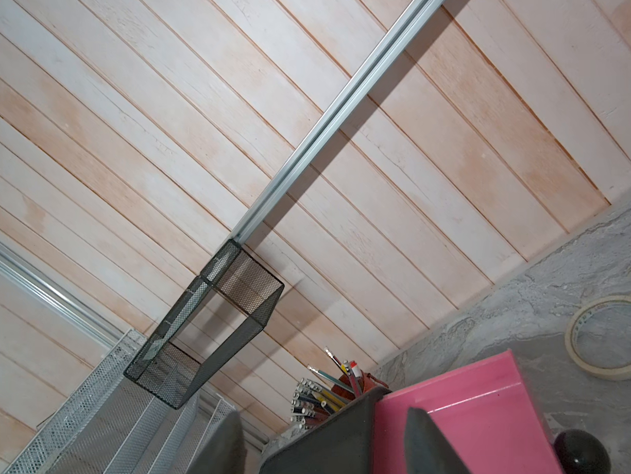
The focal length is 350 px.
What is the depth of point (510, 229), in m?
0.562
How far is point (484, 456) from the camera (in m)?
0.281
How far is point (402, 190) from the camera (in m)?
0.581
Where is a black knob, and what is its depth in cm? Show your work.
Location: (583, 457)
Opposite edges: (562, 466), (604, 447)
Apparent span = sqrt((604 - 562)^2 + (466 - 447)^2) = 46 px
Real span ≈ 3.0 cm
Distance from the camera = focal length * real span / apparent span = 350 * 3.0 / 46 = 22.8 cm
